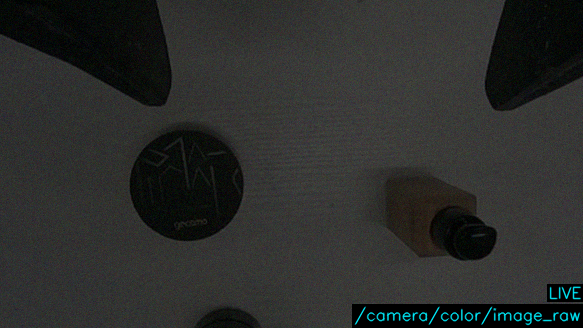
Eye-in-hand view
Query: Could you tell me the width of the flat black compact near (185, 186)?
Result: Close to 61 mm.
